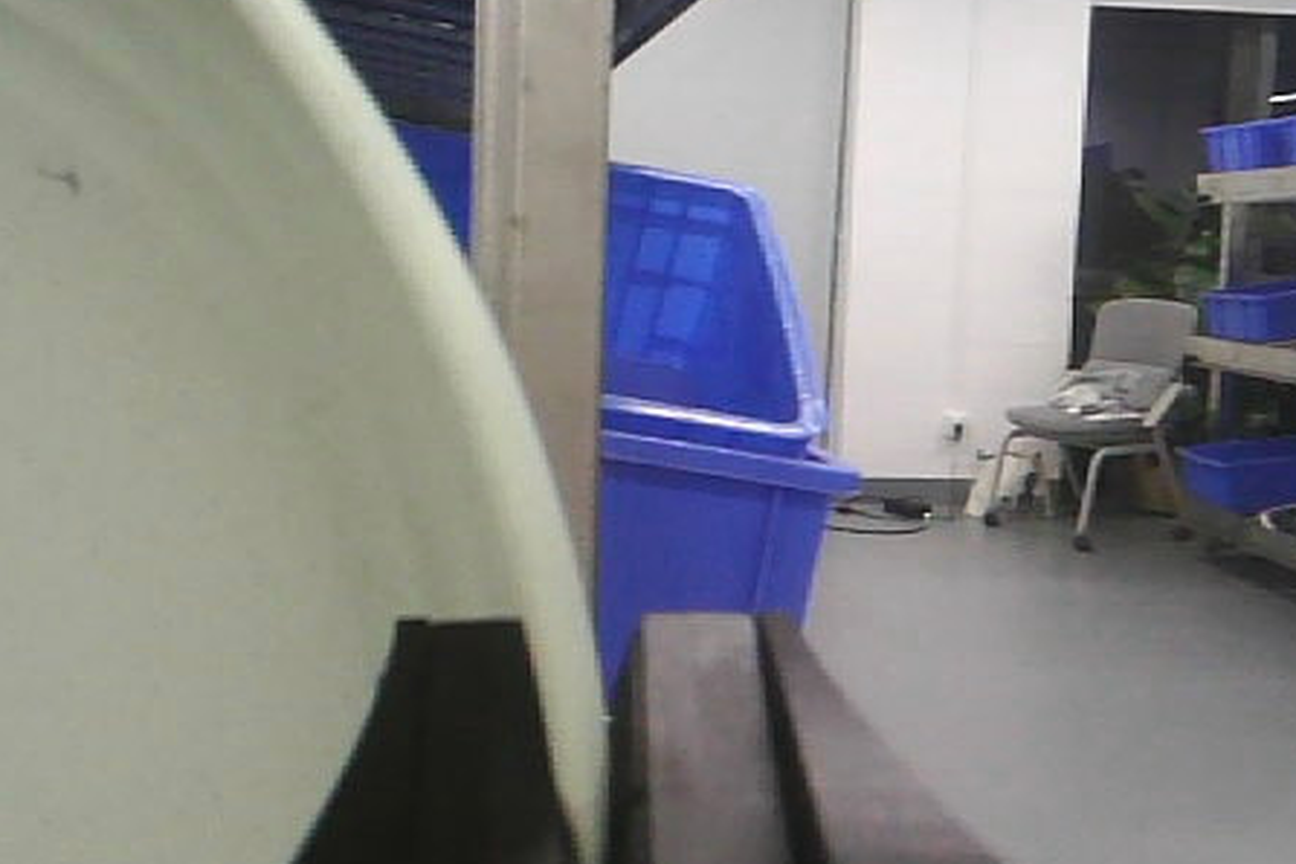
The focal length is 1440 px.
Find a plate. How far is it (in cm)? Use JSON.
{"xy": [44, 433], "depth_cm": 15.9}
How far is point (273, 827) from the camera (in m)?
0.154
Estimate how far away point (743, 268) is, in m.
1.022
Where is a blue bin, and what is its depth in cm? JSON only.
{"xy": [694, 418], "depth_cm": 75.7}
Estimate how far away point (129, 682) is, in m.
0.159
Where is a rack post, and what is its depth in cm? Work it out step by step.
Location: (546, 56)
Edge pixels: (472, 128), (606, 131)
Size in pixels = √((606 - 472)² + (131 - 128)²) = 134 px
Physical size ≈ 6.3 cm
Depth = focal length × physical size / size in pixels = 1440 × 6.3 / 134 = 67.7 cm
